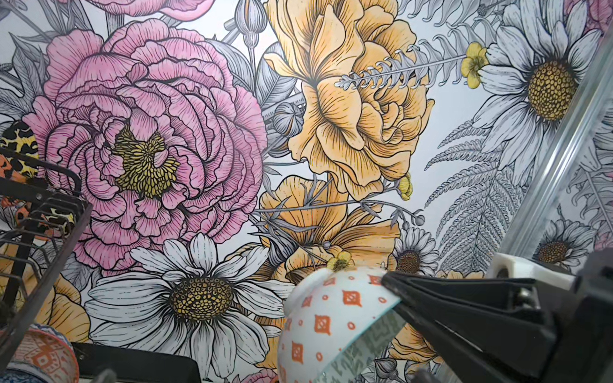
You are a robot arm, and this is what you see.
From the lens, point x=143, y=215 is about 45 cm away.
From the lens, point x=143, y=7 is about 42 cm away.
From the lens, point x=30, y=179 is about 39 cm away.
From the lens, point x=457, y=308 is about 16 cm away.
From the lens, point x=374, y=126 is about 57 cm away.
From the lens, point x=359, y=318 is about 17 cm away.
